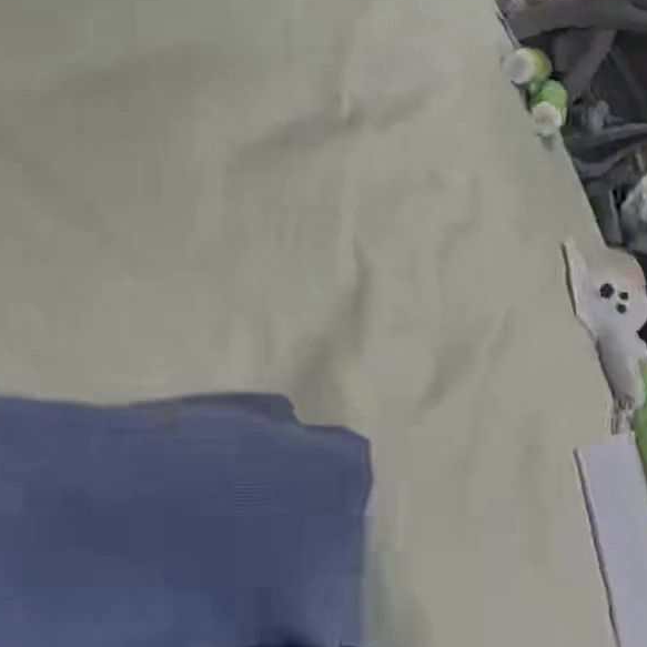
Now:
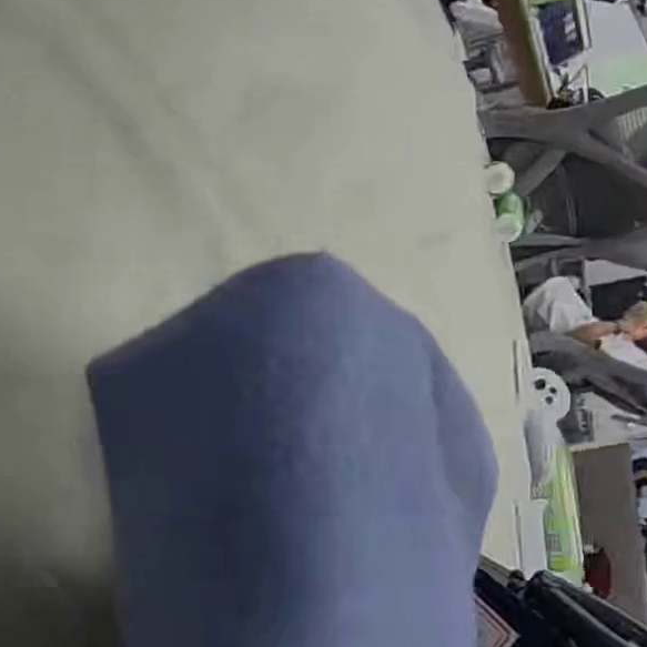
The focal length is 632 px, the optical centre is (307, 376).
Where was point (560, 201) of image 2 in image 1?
[624, 85]
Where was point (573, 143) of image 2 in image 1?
[620, 20]
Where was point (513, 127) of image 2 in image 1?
[552, 17]
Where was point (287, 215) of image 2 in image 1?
out of view
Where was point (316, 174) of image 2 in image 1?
out of view
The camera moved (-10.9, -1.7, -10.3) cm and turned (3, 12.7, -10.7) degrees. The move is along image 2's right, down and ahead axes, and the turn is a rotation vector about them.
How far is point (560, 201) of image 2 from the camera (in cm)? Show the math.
Match in image 1: (624, 85)
Lens distortion: too large to triangulate
Estimated depth ≈ 138.6 cm
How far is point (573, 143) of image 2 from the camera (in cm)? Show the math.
Match in image 1: (620, 20)
Lens distortion: too large to triangulate
Estimated depth ≈ 129.4 cm
